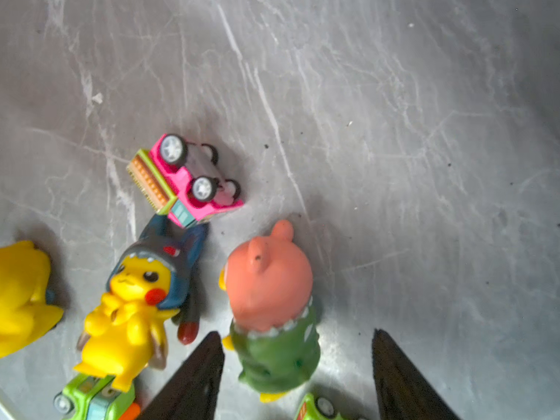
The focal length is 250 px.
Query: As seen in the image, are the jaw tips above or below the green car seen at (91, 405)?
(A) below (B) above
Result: B
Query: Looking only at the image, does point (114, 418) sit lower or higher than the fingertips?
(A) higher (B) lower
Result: B
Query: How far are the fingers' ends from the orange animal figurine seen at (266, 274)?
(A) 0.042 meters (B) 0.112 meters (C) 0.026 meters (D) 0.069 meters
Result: C
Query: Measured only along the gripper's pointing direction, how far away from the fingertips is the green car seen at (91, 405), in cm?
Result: 1.0 centimeters
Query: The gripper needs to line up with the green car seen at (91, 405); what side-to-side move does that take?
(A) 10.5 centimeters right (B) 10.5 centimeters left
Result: B
